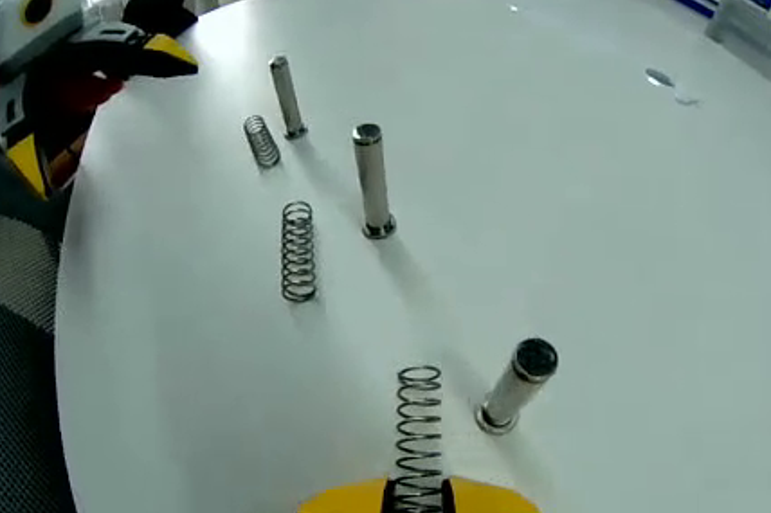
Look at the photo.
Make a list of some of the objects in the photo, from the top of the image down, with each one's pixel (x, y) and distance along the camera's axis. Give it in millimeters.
- metal pin: [280, 71], 185 mm
- metal pin: [368, 141], 136 mm
- metal pin: [535, 360], 92 mm

